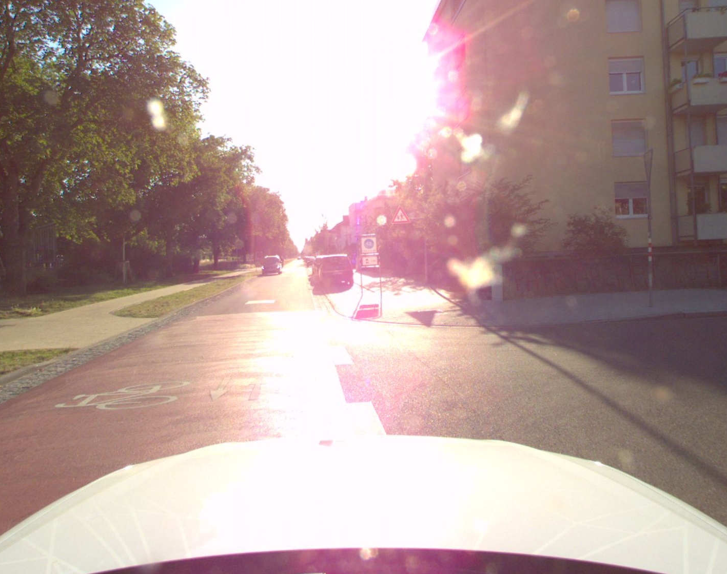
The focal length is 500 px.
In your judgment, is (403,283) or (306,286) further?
(306,286)

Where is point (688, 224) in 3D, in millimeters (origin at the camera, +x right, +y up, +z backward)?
(13747, 2658, -21289)

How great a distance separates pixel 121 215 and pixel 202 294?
24.5 feet

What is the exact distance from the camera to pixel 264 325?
11.4 metres

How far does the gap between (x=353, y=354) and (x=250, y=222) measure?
47819 millimetres

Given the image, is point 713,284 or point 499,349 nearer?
point 499,349

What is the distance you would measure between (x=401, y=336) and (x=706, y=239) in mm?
19324

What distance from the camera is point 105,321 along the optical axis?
44.6ft

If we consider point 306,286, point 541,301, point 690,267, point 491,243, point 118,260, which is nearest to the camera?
point 541,301

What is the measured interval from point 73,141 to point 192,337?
8.28 metres

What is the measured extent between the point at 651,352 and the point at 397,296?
35.5 ft

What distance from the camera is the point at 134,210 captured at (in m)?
26.8

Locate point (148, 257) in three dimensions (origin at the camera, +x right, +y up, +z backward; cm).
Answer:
(-1544, 213, -3508)

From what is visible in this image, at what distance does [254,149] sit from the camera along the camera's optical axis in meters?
51.5

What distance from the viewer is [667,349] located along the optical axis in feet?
23.6

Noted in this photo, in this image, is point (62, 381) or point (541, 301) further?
point (541, 301)

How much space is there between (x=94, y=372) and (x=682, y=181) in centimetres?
2383

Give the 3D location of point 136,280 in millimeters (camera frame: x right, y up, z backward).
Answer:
(-14926, 502, -32223)

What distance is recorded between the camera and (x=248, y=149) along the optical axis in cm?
5119

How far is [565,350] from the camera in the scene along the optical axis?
7.44m

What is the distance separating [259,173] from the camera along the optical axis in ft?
172

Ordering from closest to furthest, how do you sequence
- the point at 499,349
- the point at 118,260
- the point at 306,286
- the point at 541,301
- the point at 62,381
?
the point at 62,381, the point at 499,349, the point at 541,301, the point at 306,286, the point at 118,260

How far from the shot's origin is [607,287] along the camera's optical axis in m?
14.0
